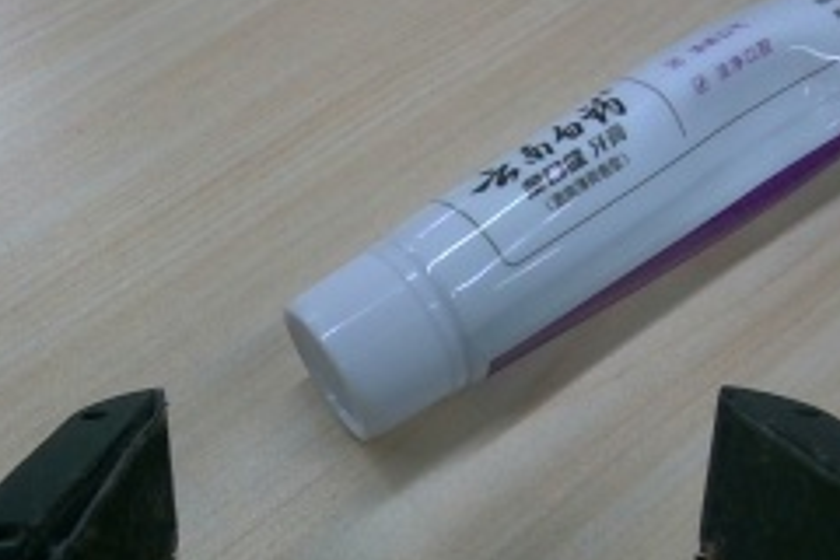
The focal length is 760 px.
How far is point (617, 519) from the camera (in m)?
0.128
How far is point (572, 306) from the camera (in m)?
0.129
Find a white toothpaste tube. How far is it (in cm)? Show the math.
Location: (750, 106)
Edge pixels: (648, 64), (747, 217)
Span in the image = sqrt((747 - 648)^2 + (217 - 64)^2) = 182 px
True span ≈ 3.4 cm
Distance = focal length * true span / span in the image = 760 * 3.4 / 182 = 14.2 cm
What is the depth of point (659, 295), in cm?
14.8
